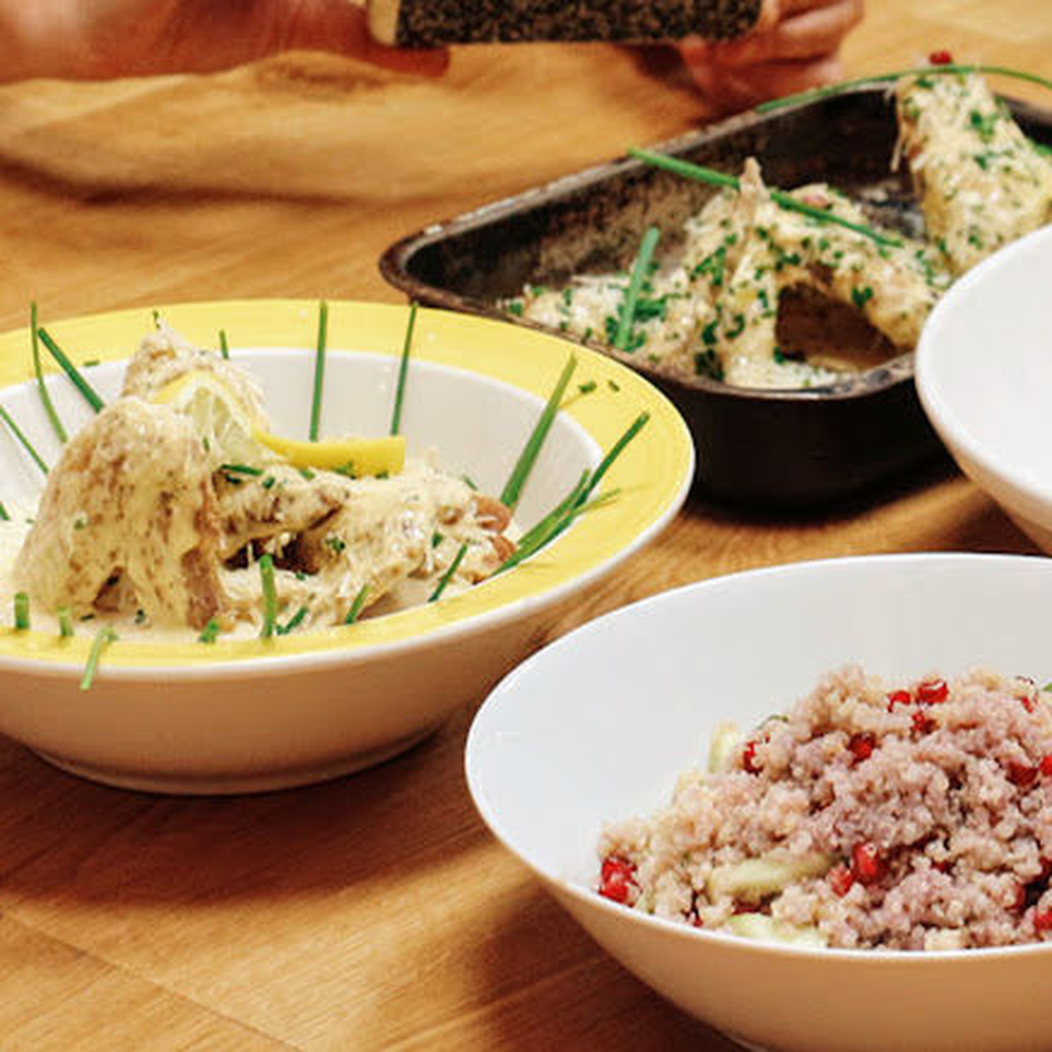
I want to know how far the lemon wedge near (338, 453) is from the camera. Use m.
0.910 metres

